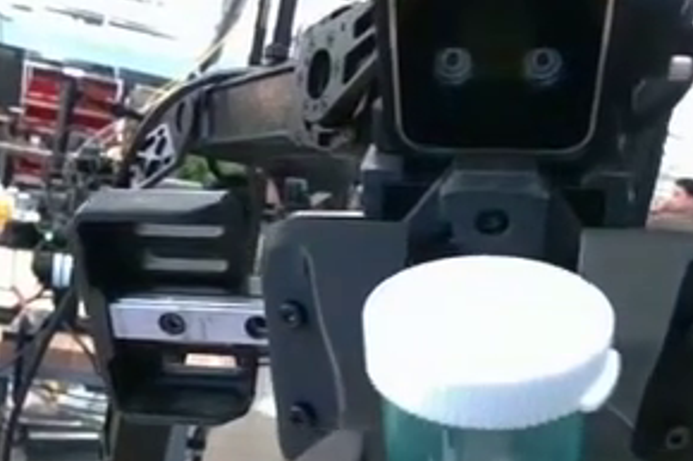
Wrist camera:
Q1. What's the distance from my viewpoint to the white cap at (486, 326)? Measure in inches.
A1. 3.3 inches

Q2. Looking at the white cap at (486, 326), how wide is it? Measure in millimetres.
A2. 26 millimetres

